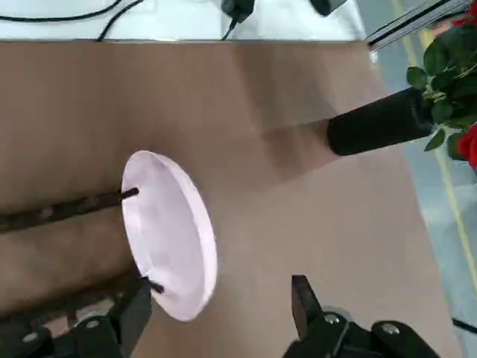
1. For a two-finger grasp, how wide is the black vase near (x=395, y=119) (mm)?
91mm
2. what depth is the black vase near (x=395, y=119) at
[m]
0.524m
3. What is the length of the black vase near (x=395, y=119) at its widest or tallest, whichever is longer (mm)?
195mm
